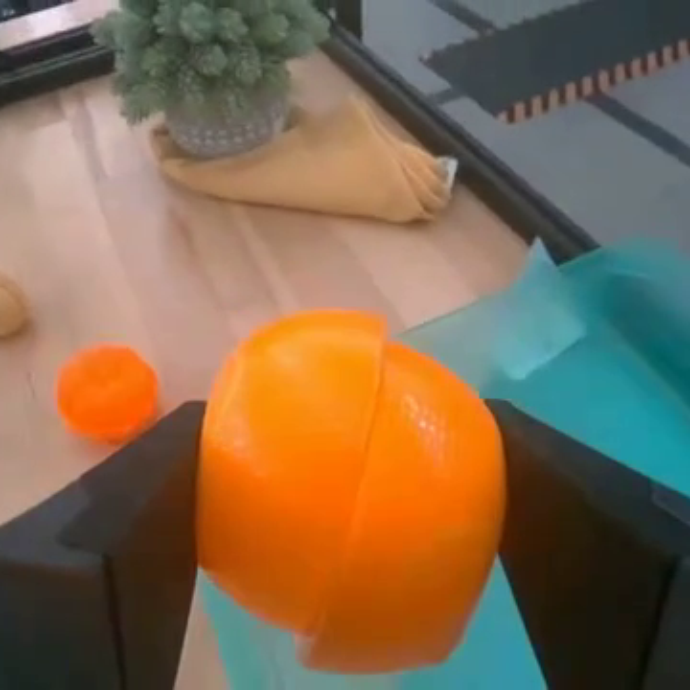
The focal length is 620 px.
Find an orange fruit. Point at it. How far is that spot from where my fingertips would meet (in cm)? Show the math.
Where the fingertips would meet: at (338, 445), depth ~ 10.9 cm
Orange fruit: at (349, 487), depth ~ 8.3 cm
Ahead = object depth - fingertip depth = 8.3 - 10.9 = -2.6 cm
Right of the fingertips ~ -0.1 cm
Down from the fingertips ~ 0.1 cm
Straight-line distance = sqrt(ahead**2 + right**2 + down**2) = sqrt((-2.6)**2 + (-0.1)**2 + 0.1**2) = 2.6 cm
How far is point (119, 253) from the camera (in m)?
0.43
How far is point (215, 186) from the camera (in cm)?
45.0
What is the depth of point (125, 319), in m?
0.39
